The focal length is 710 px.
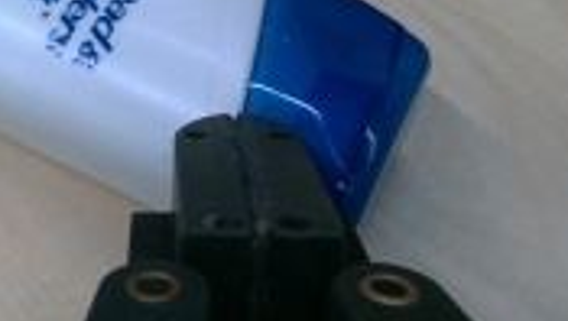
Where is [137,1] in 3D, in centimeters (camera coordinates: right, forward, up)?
(-2.5, 11.9, 2.8)

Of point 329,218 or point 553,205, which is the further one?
point 553,205

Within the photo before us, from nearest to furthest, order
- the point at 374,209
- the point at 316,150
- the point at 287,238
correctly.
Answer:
the point at 287,238
the point at 316,150
the point at 374,209

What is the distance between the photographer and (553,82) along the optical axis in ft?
0.51

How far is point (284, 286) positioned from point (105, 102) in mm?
57

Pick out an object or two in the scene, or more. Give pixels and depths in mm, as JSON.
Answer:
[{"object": "bottle", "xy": [11, 8], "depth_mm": 120}]

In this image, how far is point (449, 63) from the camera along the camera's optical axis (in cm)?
15.6

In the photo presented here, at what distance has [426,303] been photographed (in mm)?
73

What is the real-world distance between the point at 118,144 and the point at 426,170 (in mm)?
62

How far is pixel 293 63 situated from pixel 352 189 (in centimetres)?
2.5

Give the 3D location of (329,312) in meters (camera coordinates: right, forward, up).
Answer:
(0.004, 0.074, -0.015)

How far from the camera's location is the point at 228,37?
0.12 metres

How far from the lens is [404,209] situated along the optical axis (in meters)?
0.14

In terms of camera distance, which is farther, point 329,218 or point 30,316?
point 30,316

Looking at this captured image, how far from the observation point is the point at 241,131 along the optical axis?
97 mm

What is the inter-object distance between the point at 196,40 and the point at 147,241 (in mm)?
43

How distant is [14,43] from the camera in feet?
0.39

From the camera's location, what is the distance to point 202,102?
0.368 feet
